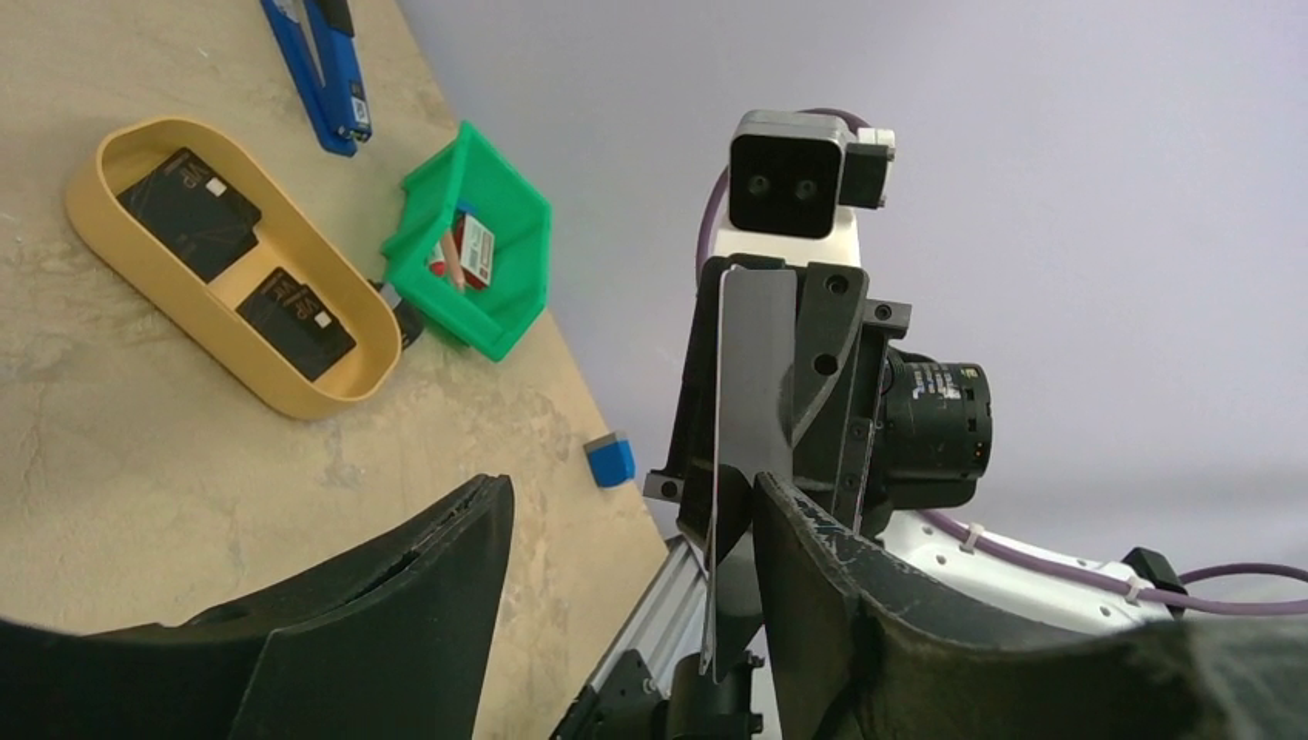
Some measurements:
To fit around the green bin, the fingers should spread 177 mm.
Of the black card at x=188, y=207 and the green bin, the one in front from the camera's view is the black card.
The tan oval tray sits 361 mm from the camera.
